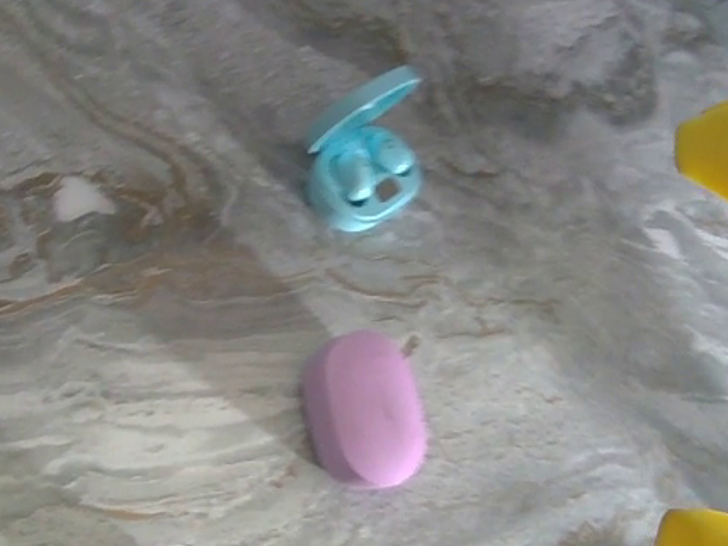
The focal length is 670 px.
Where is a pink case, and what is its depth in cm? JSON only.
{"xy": [359, 393], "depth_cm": 24.6}
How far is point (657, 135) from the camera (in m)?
0.47
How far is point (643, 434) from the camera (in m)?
0.36
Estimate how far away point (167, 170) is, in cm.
26.7
